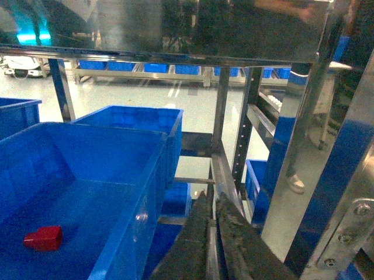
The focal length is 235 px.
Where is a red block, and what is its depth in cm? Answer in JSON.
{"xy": [44, 238], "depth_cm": 42.3}
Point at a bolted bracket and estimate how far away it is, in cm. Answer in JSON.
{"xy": [350, 228], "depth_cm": 26.8}
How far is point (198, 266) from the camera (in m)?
0.06
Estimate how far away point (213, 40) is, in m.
0.14
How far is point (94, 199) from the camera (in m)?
0.58
